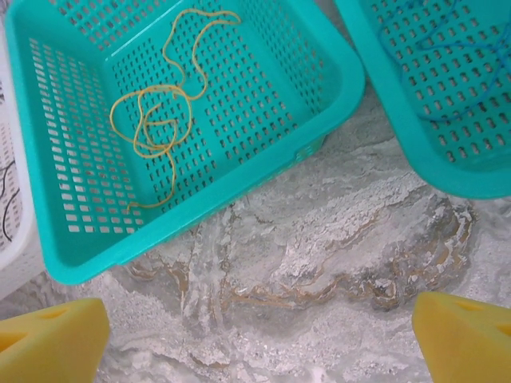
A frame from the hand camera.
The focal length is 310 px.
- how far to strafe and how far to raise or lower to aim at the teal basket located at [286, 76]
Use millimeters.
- You point straight at the teal basket located at [286, 76] after moving 29 mm right and 44 mm up.
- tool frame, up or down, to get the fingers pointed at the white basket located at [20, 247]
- To aim directly at the white basket located at [20, 247], the end effector must shift, in its own frame, down.
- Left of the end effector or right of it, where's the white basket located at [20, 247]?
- Aligning the TCP with the white basket located at [20, 247] requires a shift to the left.
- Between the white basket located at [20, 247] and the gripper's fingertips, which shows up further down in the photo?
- The gripper's fingertips are further down in the photo.
